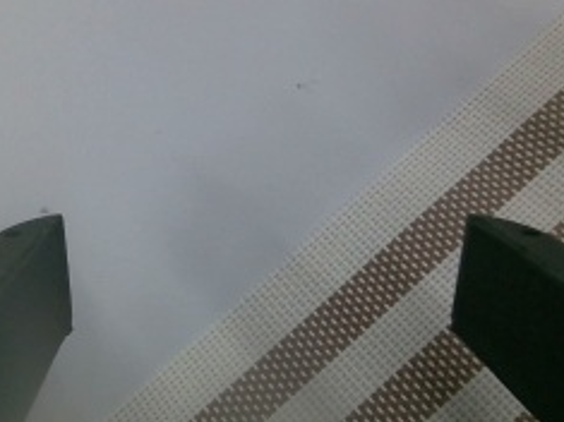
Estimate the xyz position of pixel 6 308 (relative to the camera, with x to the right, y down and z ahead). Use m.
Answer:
(-0.040, 0.014, 0.071)

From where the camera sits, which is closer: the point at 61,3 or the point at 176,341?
the point at 176,341

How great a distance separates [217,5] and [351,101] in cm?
5.5

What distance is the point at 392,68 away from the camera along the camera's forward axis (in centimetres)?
15.1

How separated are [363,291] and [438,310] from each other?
0.017 m

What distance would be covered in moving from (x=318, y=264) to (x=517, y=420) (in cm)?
5.5

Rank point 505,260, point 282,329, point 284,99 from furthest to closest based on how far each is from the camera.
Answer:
1. point 284,99
2. point 282,329
3. point 505,260

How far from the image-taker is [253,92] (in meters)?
0.153

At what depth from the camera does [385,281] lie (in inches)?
5.21

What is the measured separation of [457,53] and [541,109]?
26 millimetres

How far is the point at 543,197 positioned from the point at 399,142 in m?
0.037

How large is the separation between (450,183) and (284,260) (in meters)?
0.046

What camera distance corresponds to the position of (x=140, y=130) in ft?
0.498

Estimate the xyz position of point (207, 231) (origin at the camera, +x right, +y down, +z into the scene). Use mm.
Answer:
(-20, 6, 140)

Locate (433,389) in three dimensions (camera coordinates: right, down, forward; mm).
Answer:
(34, 41, 123)

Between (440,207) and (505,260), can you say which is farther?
(440,207)

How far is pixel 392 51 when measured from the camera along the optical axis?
0.153 m

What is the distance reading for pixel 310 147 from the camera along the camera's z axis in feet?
0.478

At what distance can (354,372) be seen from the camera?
126 mm

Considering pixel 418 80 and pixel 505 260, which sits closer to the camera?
pixel 505 260

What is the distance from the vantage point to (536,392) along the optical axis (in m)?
0.081

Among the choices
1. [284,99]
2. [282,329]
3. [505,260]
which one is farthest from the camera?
[284,99]

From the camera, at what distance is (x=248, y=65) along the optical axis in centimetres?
15.6
